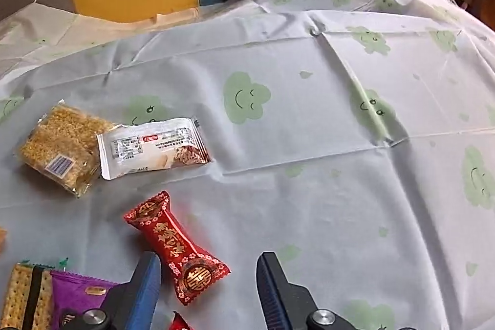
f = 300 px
Along the camera's viewing axis, the white wafer pack is 24.3 cm out.
Straight-line distance, the white wafer pack @ (164, 143) to the purple packet @ (77, 294): 13.5 cm.
